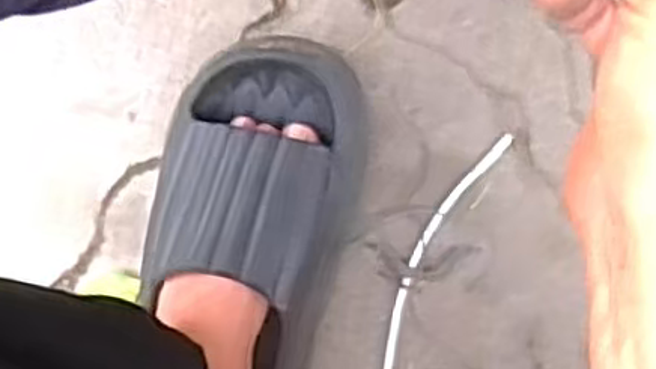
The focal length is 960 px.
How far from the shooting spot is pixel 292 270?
0.573 m

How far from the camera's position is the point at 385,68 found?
671 mm

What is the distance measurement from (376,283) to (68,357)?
0.283 meters

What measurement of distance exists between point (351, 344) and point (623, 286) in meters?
0.382

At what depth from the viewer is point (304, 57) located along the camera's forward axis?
0.599 m

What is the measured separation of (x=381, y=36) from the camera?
2.200 ft

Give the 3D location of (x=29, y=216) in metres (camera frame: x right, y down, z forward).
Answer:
(-0.201, 0.023, 0.690)

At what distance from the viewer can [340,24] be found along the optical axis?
0.677 meters

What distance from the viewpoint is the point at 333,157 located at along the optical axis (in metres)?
0.589

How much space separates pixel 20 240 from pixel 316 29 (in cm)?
24.7

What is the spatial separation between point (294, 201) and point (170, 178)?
8.6cm

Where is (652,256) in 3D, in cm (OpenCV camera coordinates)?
(9.6, 2.1, 27.6)

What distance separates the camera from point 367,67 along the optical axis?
675mm

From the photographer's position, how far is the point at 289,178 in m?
0.577

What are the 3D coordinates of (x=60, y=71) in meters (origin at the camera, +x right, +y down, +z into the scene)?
(-0.182, -0.076, 0.704)

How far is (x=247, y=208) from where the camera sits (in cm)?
57.7
